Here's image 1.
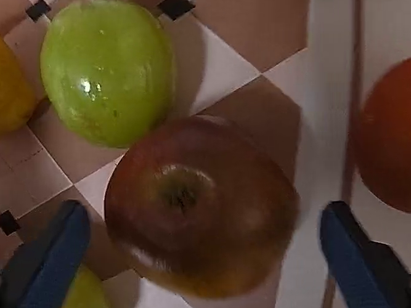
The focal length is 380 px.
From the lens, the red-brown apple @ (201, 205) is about 102mm away.
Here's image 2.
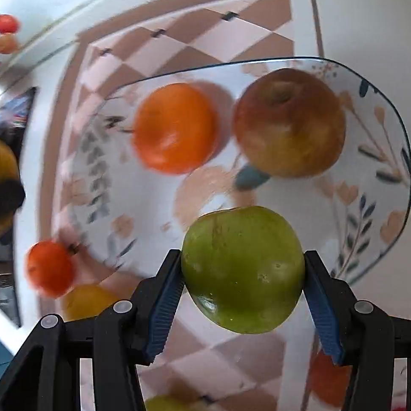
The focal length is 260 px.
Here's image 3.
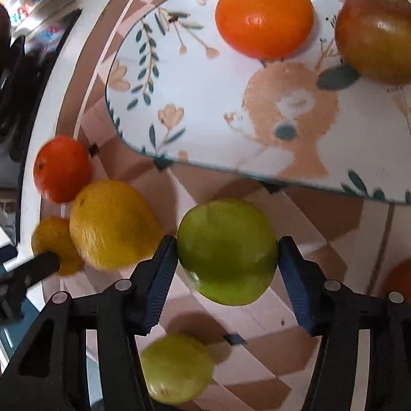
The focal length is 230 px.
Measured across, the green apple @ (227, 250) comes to 49mm.
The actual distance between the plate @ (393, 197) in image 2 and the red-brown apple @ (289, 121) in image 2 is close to 81mm.
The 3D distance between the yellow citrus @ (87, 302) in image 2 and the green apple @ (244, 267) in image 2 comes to 155mm.
